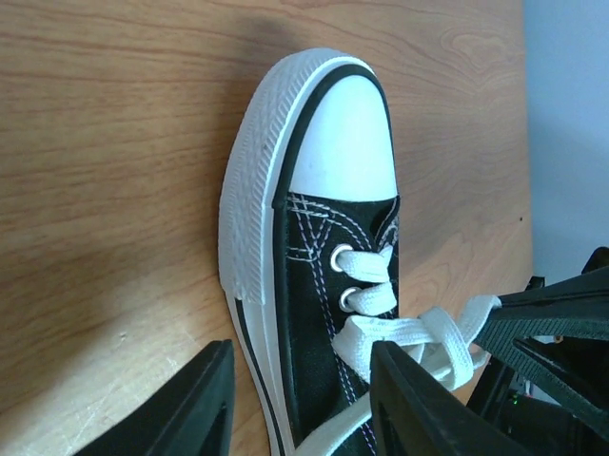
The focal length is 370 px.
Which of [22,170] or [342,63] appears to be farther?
[342,63]

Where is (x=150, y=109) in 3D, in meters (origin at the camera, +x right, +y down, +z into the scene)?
(-0.045, -0.036, 0.111)

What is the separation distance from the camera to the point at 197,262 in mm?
124

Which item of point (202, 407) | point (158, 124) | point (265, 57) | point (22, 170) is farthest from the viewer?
point (265, 57)

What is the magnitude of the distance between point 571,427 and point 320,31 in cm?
44.0

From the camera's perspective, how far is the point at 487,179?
0.385 metres

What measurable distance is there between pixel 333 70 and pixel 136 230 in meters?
0.078

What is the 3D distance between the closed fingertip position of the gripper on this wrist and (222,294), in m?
0.048

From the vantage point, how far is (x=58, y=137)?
93mm

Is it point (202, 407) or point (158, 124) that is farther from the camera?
point (158, 124)

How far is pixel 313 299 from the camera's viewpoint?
0.118 meters

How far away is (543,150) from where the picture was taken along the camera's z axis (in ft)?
1.921

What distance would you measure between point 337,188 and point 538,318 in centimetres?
10.5

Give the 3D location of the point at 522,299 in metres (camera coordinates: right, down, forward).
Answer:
(0.098, 0.031, 0.163)

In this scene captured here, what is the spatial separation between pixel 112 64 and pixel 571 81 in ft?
2.134

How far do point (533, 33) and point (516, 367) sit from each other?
1.926 feet

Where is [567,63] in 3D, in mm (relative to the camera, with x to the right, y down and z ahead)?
(390, -244, 538)

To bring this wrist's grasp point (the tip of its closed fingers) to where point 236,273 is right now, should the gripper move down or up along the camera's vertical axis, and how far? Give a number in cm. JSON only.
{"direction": "up", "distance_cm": 2.0}

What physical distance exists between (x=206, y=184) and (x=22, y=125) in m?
0.053

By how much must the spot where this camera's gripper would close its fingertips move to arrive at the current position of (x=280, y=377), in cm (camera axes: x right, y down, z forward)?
(-0.7, 1.4, 2.6)

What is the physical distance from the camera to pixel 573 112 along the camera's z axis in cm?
54.9

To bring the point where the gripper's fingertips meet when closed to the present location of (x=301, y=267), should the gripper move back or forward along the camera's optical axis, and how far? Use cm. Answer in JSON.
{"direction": "forward", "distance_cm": 1.9}

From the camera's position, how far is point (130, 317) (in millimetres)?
107

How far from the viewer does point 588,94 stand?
53.3 centimetres

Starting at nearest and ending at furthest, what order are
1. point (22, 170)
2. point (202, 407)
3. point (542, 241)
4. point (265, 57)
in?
1. point (202, 407)
2. point (22, 170)
3. point (265, 57)
4. point (542, 241)

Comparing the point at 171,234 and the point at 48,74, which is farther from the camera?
the point at 171,234

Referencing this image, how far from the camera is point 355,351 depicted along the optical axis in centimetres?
11.7
